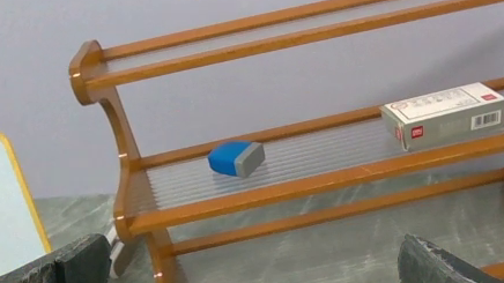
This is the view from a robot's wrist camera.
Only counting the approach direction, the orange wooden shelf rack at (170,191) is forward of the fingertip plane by 10 in.
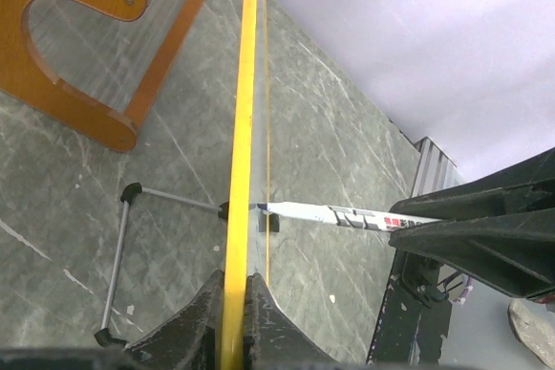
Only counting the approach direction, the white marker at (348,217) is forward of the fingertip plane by 2 in.
